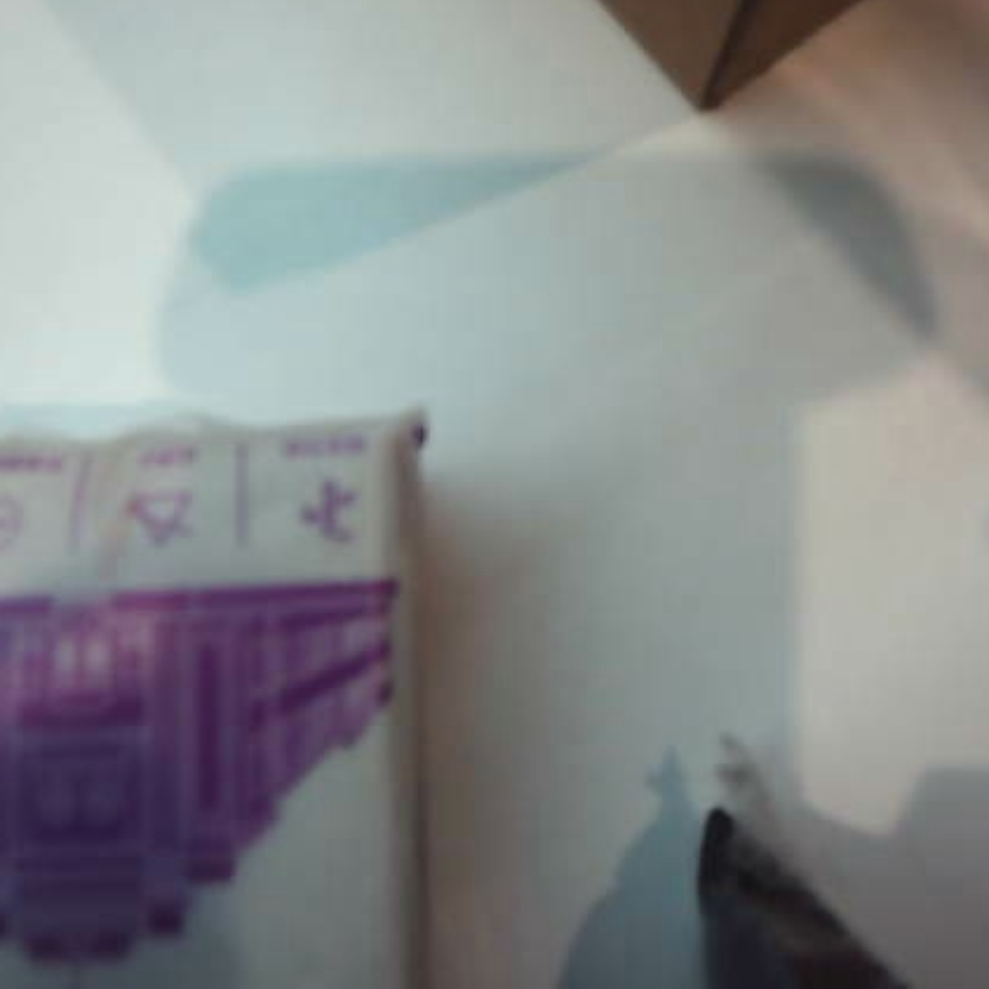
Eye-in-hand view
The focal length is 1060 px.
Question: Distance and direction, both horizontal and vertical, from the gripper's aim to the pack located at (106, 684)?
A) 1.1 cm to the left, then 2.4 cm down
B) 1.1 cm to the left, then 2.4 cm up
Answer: B

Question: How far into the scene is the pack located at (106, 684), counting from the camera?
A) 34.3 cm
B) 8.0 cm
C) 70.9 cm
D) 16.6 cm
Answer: B

